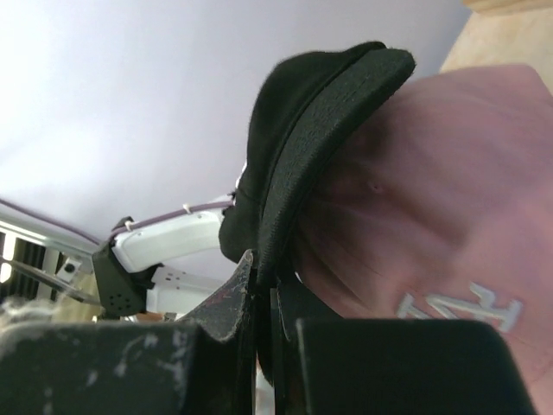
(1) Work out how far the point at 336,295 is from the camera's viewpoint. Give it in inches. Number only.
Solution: 6.0
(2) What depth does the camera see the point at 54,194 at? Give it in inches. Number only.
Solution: 31.9
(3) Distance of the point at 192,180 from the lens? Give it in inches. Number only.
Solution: 31.0
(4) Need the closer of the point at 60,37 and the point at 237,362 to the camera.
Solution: point at 237,362
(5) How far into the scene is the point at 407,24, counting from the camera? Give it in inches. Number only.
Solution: 25.2
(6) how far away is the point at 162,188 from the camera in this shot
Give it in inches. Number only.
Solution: 31.4
